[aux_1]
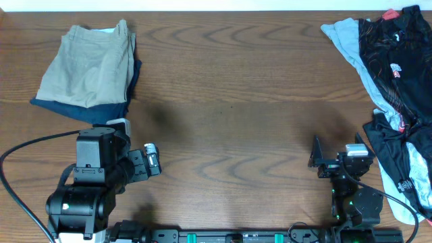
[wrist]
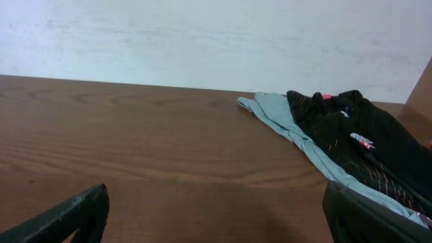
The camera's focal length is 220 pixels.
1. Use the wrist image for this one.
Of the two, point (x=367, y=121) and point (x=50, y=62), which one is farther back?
point (x=50, y=62)
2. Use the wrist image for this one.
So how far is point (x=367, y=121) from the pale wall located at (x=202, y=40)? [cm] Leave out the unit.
42
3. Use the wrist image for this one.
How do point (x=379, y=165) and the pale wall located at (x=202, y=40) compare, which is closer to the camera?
point (x=379, y=165)
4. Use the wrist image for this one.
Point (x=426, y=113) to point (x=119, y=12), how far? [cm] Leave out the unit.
81
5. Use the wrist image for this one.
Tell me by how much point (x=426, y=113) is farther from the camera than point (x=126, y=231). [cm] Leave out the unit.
31
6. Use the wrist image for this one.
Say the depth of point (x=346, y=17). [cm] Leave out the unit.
52
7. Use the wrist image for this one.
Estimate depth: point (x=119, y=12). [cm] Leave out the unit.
53
